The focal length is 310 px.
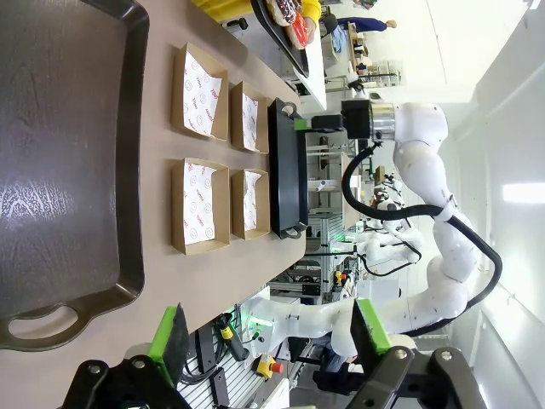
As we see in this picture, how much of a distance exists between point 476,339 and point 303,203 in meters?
3.729

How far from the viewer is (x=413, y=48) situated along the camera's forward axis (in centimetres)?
388.3

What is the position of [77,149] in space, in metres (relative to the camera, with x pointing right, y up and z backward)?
(-0.214, 0.065, -0.290)

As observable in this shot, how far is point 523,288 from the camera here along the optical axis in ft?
7.243

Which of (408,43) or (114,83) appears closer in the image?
(114,83)

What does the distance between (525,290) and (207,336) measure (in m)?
2.980

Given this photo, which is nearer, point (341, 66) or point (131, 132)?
point (131, 132)

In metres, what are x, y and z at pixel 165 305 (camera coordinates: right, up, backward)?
(-0.158, -0.144, -0.426)

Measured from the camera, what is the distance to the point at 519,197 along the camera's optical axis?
2440mm

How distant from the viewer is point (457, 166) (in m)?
4.256

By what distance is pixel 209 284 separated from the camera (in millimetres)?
539

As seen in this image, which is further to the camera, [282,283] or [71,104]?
[282,283]

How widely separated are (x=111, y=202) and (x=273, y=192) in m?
0.521

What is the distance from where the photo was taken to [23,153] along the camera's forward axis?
226 millimetres

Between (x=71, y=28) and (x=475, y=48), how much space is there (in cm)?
489.9

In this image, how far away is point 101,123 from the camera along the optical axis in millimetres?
320

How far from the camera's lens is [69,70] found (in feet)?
0.875
